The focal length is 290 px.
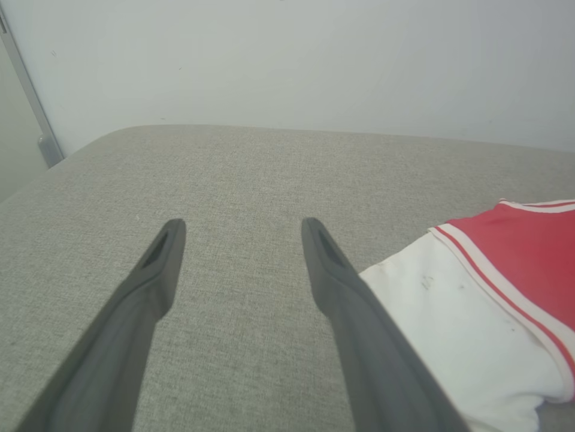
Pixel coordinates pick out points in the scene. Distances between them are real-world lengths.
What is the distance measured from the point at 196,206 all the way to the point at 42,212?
16.4 centimetres

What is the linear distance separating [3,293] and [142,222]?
114 millimetres

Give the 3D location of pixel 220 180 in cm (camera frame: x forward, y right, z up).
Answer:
(30.7, -7.4, 3.8)

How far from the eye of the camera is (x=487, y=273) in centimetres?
20.8

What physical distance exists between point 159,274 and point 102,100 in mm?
754

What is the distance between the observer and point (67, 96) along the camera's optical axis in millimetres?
639

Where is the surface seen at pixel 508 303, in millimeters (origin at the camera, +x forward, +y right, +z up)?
(190, 134, -53)

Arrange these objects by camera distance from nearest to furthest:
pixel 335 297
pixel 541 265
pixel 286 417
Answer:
pixel 335 297, pixel 286 417, pixel 541 265

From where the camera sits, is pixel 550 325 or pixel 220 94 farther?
pixel 220 94

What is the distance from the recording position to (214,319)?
0.612 feet

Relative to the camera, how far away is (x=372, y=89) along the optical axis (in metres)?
0.57

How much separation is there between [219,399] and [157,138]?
0.36 m

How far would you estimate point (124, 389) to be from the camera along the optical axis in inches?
2.31

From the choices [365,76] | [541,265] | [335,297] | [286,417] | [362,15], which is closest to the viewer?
[335,297]

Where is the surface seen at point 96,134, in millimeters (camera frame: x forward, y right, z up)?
(698, -501, 212)

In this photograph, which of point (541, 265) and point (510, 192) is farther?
point (510, 192)

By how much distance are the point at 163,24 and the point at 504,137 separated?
0.70 m

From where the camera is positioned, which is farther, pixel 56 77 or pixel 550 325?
pixel 56 77

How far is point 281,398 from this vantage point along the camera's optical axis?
15.8cm

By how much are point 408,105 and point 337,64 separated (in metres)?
0.16

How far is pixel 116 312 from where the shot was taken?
6.4 cm

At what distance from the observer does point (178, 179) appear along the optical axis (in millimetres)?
306

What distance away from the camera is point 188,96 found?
2.020 feet
